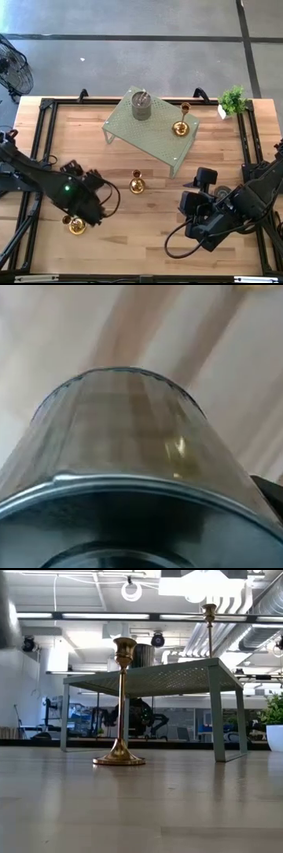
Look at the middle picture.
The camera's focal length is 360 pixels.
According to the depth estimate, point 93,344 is 29.9 centimeters from the camera.
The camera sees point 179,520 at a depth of 7.3 centimeters.
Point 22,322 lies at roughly 31.3 centimeters from the camera.
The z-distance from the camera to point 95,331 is 29.9 centimeters.
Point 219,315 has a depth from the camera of 28.1 centimeters.
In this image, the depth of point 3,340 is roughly 31.6 centimeters.
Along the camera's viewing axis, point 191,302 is 28.5 centimeters out.
